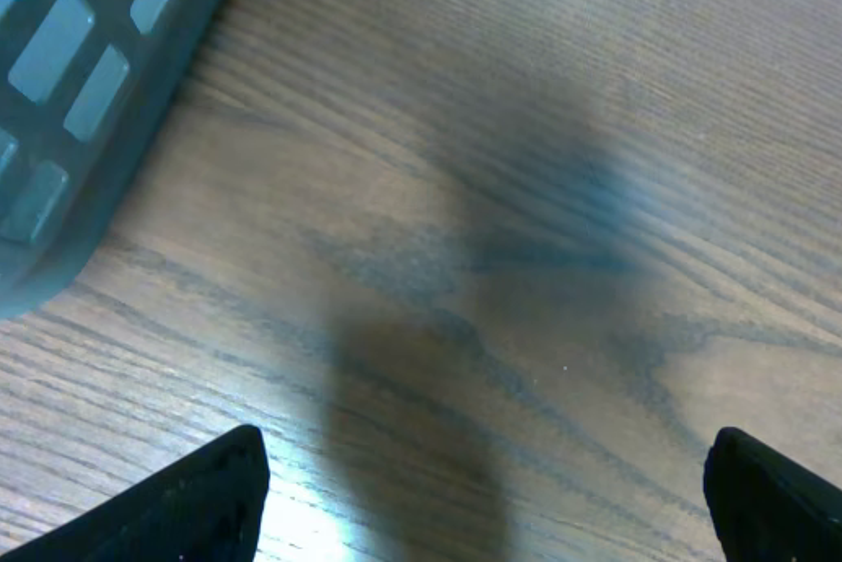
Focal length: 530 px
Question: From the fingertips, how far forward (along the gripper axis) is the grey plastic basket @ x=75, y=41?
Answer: 7.3cm

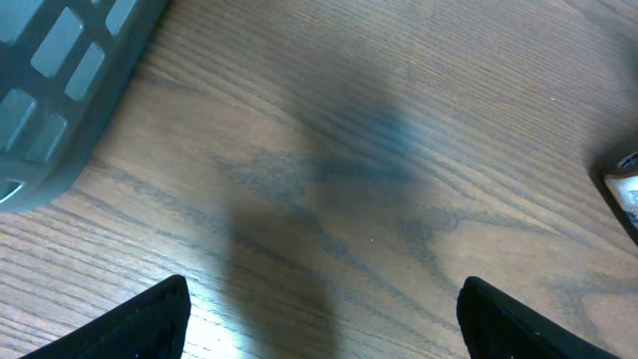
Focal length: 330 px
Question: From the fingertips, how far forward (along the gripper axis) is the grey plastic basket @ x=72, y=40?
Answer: 7.3cm

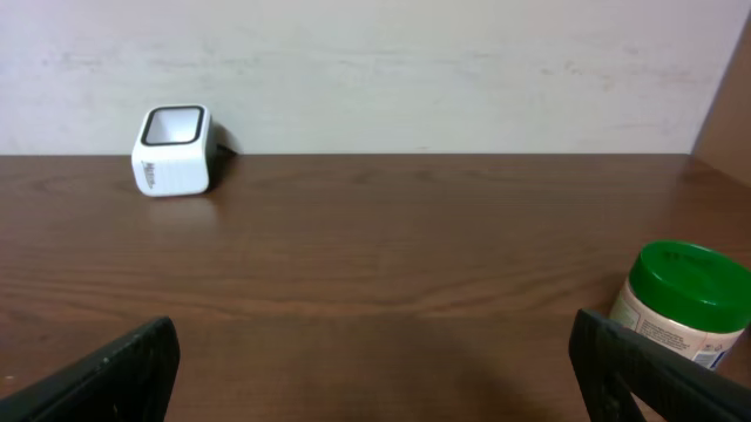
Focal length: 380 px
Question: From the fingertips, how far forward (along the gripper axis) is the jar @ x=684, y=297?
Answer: 11.2cm

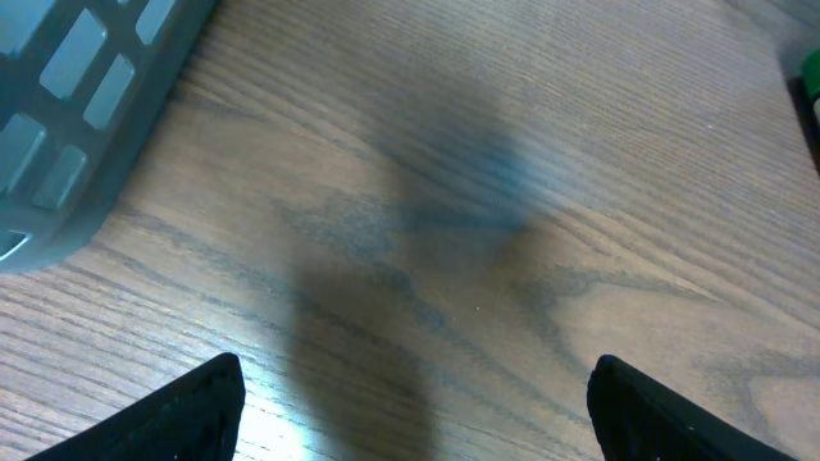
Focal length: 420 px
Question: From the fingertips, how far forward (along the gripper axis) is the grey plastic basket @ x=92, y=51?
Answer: 7.2cm

